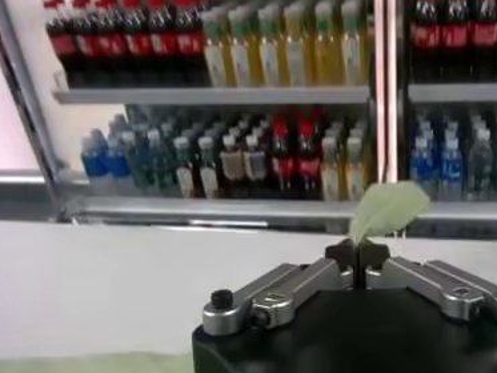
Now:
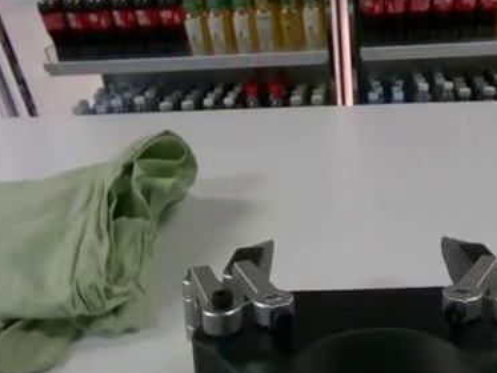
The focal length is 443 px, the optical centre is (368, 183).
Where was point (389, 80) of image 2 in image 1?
[441, 121]
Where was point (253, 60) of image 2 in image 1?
[281, 95]
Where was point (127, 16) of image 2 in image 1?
[141, 41]
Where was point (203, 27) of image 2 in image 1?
[225, 55]
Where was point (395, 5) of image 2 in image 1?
[454, 36]
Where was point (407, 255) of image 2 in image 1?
out of view
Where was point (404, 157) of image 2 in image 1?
out of view
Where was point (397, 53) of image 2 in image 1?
[454, 95]
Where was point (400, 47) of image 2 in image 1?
[458, 87]
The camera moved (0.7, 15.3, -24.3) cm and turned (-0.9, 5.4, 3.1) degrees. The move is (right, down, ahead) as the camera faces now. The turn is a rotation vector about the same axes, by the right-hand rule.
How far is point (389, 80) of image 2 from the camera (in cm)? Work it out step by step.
Match in image 1: (441, 121)
Lens distortion: small
With the camera's turn undone = (441, 121) rotated by (0.9, -5.4, -3.1) degrees = (395, 112)
Parallax in y = 112 - 80 = 32 px
Pixels from centre = 112 - 183 = -71 px
Depth = (focal length · move down - pixels from centre · move ahead) / parallax = (443 · 15.3 - (-71) · (-24.3)) / 32 = (6777.9 - 1725.3) / 32 = 5052.6 / 32 = 157.9 cm
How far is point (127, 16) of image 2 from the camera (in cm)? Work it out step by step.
Match in image 1: (141, 41)
Lens distortion: small
With the camera's turn undone = (141, 41) rotated by (0.9, -5.4, -3.1) degrees = (76, 39)
Parallax in x = 76 - 127 = -51 px
Pixels from centre = 76 - 368 = -292 px
Depth = (focal length · move right - pixels from centre · move ahead) / parallax = (443 · 0.7 - (-292) · (-24.3)) / (-51) = (310.1 - 7095.6) / (-51) = -6785.5 / (-51) = 133.0 cm
